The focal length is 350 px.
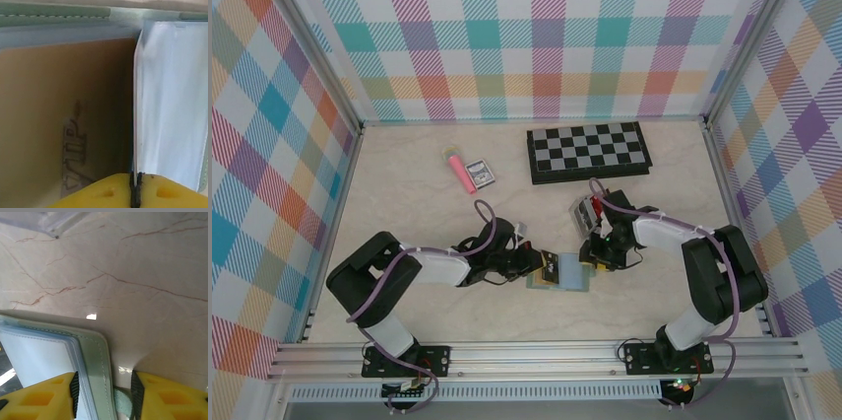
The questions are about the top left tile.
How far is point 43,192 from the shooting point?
11.2cm

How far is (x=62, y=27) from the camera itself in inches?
3.92

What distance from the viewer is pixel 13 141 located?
9.8cm

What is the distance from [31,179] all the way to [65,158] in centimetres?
1.3

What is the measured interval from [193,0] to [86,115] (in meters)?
0.079

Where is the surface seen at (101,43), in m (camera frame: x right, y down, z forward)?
(-0.001, -0.020, 0.113)

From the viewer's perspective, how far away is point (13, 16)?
88 mm

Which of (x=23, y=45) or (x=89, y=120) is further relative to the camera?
(x=89, y=120)

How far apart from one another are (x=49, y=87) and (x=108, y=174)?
4.9 cm

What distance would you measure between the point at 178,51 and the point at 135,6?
3.3 centimetres

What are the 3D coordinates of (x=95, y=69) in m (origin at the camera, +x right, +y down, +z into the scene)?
(-0.003, -0.011, 0.114)

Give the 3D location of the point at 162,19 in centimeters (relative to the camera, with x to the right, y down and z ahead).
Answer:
(2.4, -3.4, 13.6)

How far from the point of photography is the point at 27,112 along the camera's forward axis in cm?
9.9

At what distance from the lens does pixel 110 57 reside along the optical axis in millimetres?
118

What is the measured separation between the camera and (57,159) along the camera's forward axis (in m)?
0.113

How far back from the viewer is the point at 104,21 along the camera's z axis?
112 mm

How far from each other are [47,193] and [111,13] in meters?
0.061

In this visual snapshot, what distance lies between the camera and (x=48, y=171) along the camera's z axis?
111 mm

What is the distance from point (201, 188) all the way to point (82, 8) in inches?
5.45
